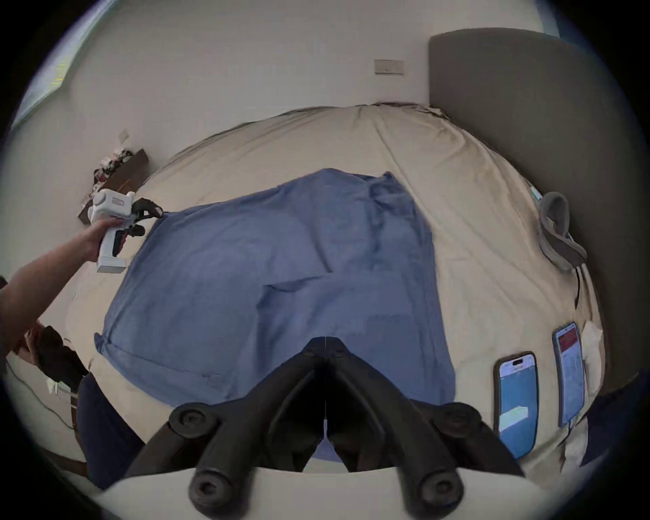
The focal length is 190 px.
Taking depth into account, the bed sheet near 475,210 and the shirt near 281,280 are 36 cm apart.
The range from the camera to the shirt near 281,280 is 26 cm.
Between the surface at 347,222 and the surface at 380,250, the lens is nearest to the surface at 380,250.
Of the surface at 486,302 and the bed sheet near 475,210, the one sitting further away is the bed sheet near 475,210.
